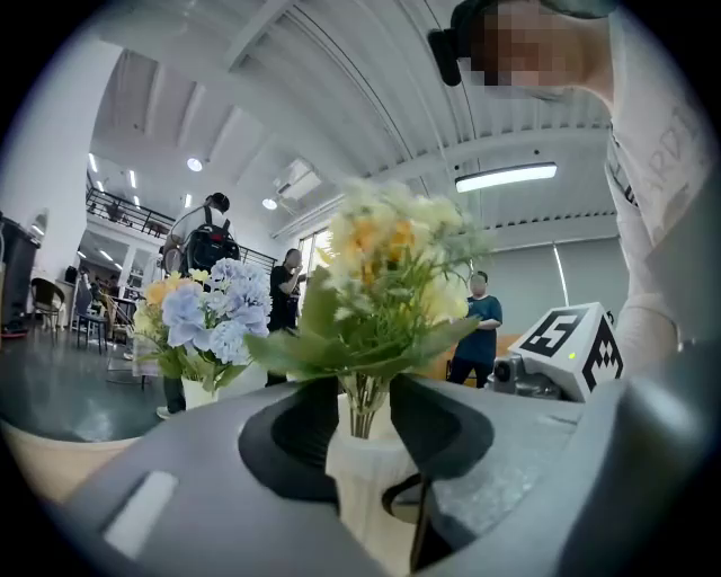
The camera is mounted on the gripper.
Q: distance between pixel (x=252, y=149) and pixel (x=343, y=153) in meters? Roughly is fine.

From pixel (x=252, y=149) to pixel (x=343, y=153) it is 4.8 m.

Can you see whether pixel (x=318, y=148) or pixel (x=509, y=196) is farther from the camera?

Looking at pixel (x=318, y=148) and pixel (x=509, y=196), the one further back is pixel (x=509, y=196).

From this vantage point, how far off is pixel (x=343, y=153) in meters? Roughly is fine.

The depth of pixel (x=343, y=153) is 1.6 m.

